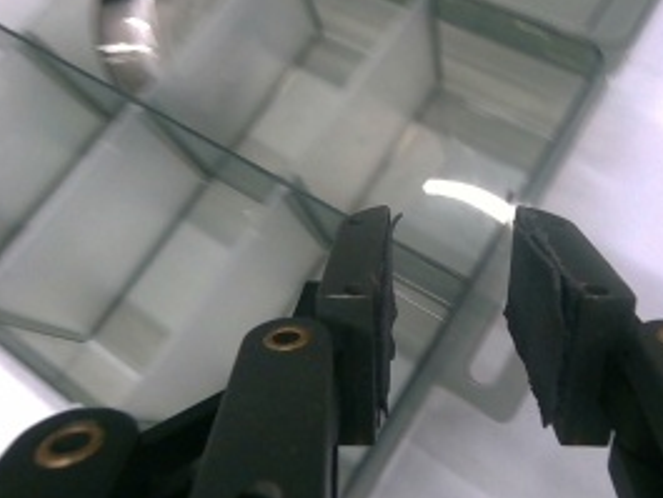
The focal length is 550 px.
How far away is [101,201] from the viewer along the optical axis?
5.93 inches

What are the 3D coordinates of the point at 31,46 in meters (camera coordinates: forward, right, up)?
(0.163, -0.082, 0.057)

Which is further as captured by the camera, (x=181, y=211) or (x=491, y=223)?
(x=181, y=211)

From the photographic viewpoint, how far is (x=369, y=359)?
76 millimetres

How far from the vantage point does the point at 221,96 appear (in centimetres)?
16.6

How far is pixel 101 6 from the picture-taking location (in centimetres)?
16.1

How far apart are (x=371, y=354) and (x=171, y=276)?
0.112 m

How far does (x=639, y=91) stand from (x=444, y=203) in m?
0.070

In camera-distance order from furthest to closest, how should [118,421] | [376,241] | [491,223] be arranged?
[491,223]
[376,241]
[118,421]

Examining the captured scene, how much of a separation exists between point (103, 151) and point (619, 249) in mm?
138

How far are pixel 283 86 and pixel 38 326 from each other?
0.333 ft

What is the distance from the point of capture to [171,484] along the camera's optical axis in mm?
66

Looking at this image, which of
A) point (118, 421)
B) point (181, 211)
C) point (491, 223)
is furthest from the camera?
point (181, 211)

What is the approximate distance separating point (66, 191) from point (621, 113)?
154mm

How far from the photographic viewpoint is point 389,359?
0.290 ft

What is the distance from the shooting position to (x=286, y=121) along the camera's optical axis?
0.597 ft

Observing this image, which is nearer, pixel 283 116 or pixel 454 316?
pixel 454 316

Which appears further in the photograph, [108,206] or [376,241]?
[108,206]

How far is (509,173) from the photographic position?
0.156 metres

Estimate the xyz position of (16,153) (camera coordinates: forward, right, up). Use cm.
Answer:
(18.0, -9.5, 2.9)

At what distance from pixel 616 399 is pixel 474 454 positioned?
0.076 meters

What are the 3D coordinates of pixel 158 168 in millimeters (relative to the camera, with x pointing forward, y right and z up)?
(161, -48, 23)

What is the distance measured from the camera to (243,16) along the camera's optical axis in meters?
0.157
